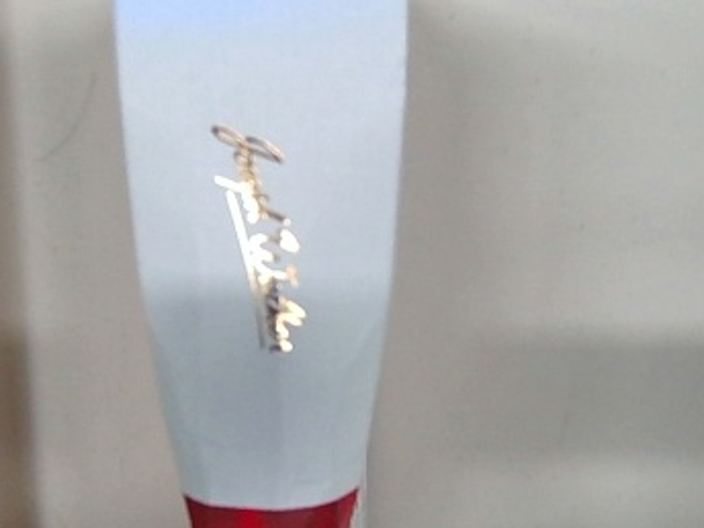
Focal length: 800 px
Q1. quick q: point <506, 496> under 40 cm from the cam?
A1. yes

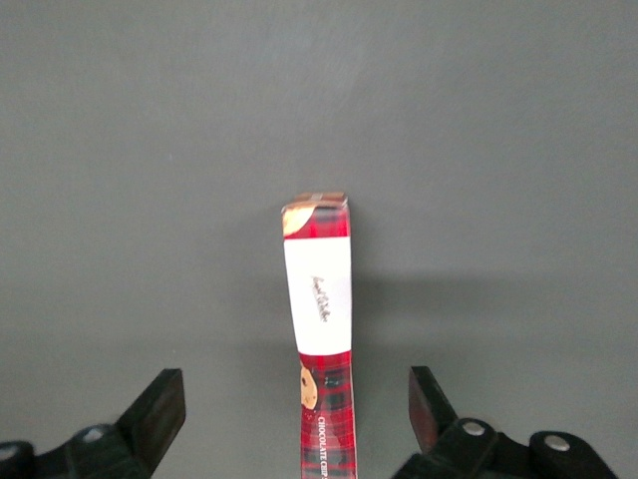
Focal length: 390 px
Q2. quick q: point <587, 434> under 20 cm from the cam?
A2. no

